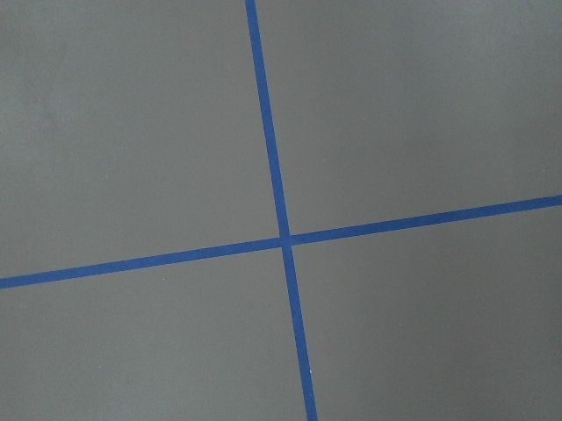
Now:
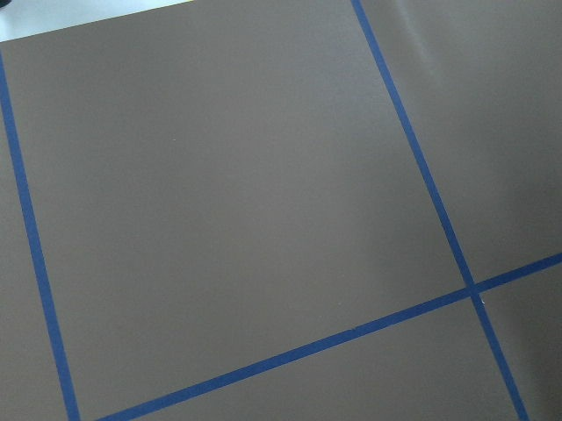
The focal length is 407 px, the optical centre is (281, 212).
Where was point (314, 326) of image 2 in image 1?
[516, 188]
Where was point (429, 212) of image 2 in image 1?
out of view
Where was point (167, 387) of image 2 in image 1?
[368, 218]
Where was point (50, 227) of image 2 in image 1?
[274, 52]
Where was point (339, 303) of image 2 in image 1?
[544, 170]
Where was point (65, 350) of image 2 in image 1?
[279, 169]
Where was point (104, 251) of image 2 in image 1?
[322, 83]
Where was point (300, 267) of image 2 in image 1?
[511, 129]
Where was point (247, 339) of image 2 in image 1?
[448, 189]
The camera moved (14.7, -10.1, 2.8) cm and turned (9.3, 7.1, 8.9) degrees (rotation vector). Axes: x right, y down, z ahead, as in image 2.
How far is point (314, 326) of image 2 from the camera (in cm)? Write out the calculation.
Same point in image 1: (516, 188)
Lens distortion: small
Corrected for the turn = (516, 188) rotated by (-9.3, -7.1, -8.9) degrees = (451, 223)
Parallax in x = 451 − 314 = 137 px
Pixels from centre = 451 − 281 = 170 px
Depth = (focal length × move right − pixels from centre × move ahead) ÷ parallax = (407 × 14.7 − 170 × 2.8) ÷ 137 = (5982.9 − 476) ÷ 137 = 5506.9 ÷ 137 = 40.2 cm
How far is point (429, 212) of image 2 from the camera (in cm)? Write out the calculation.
Same point in image 1: out of view, so can't triangulate
Depth by eye ≈ 43.9 cm
